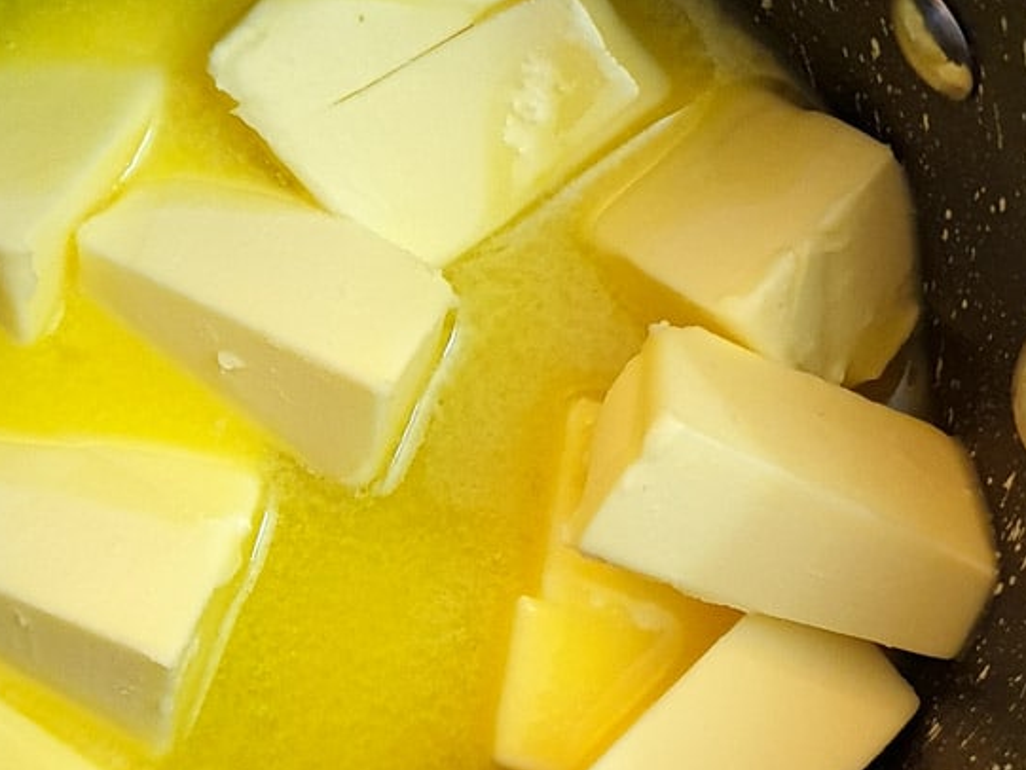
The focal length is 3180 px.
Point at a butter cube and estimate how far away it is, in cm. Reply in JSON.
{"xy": [784, 494], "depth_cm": 33.4}
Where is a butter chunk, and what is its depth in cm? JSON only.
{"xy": [71, 562], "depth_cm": 35.2}
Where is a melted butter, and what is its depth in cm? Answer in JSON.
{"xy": [334, 605], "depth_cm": 36.1}
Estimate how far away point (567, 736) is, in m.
0.353
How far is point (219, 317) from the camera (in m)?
0.353
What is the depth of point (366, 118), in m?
0.358
